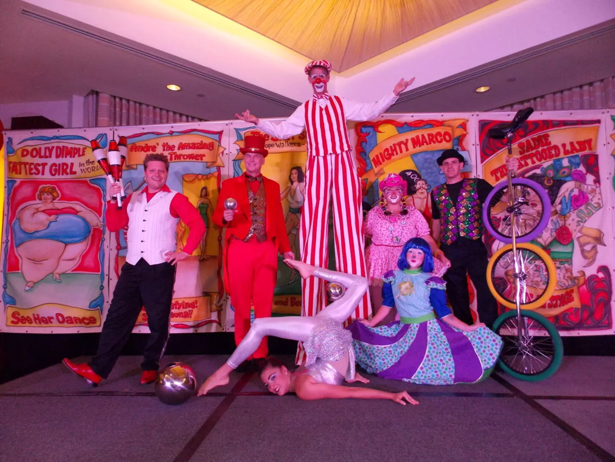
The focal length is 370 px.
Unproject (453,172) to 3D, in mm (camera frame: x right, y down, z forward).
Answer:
(1424, -567, 3619)

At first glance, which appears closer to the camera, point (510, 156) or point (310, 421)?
point (310, 421)

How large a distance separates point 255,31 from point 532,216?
4255 millimetres

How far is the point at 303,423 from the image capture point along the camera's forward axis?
221cm

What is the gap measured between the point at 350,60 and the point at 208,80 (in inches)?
90.7

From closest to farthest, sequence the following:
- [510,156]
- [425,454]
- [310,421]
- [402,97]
[425,454]
[310,421]
[510,156]
[402,97]

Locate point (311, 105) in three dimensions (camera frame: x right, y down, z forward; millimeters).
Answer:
(35, -1199, 3545)

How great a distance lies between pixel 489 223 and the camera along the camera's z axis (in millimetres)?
3262

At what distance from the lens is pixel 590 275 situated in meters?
3.78

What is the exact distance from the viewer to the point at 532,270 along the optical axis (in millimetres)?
3742

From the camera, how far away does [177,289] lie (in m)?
4.06

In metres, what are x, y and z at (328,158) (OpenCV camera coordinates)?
(0.20, -0.68, 3.48)

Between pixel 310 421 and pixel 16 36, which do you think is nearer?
pixel 310 421

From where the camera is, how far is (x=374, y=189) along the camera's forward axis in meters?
4.12

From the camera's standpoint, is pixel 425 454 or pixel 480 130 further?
pixel 480 130

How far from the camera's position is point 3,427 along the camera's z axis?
7.43ft

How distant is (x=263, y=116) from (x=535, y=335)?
5417mm

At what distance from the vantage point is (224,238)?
3.94 m

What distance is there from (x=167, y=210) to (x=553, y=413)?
3.17 m

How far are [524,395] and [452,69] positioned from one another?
4.31m

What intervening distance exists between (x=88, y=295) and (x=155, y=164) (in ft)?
6.16

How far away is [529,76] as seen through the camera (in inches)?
208

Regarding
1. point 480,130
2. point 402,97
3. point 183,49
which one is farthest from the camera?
point 402,97
